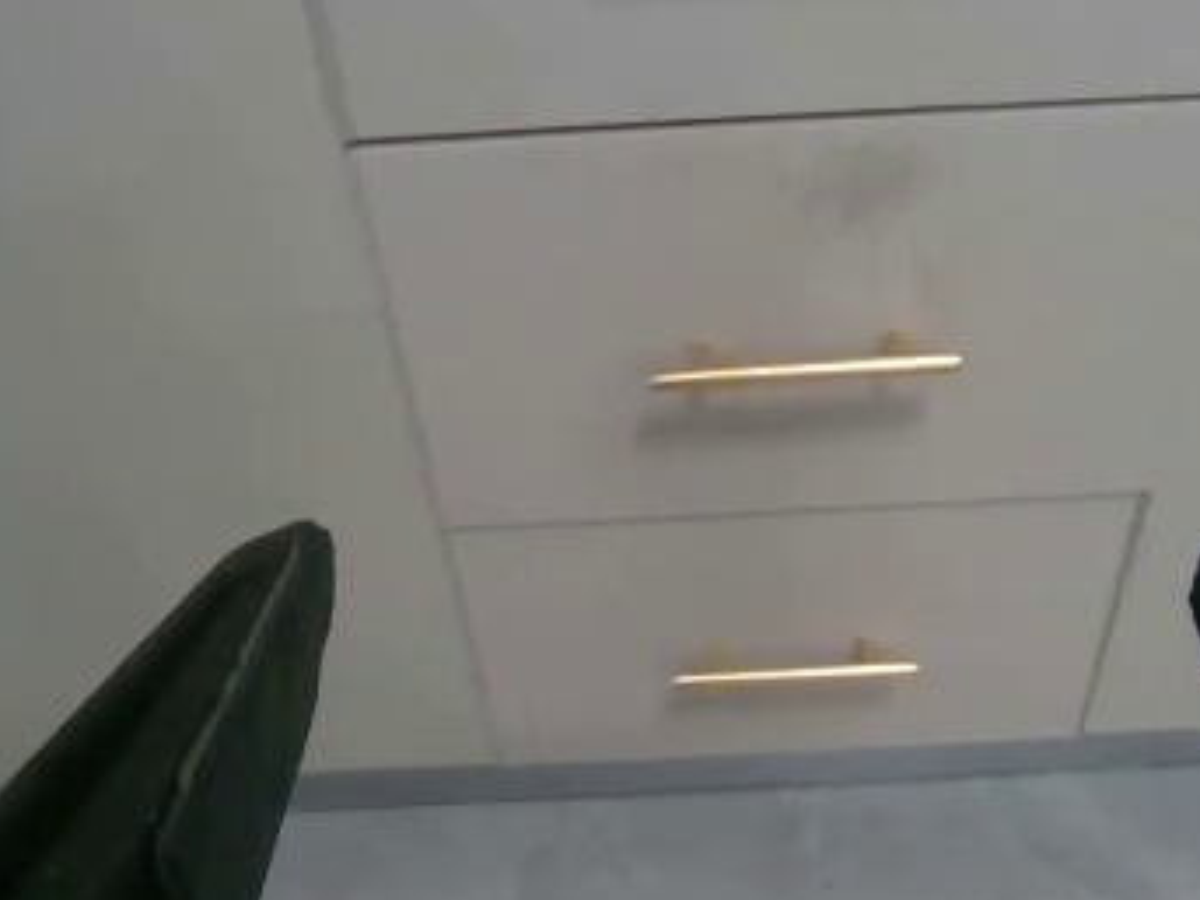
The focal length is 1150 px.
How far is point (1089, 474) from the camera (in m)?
0.64
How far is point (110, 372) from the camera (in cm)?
56.8
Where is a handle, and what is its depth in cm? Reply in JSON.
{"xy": [869, 663], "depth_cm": 76.7}
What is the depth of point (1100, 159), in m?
0.51
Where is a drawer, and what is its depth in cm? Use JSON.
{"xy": [967, 590], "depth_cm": 70.8}
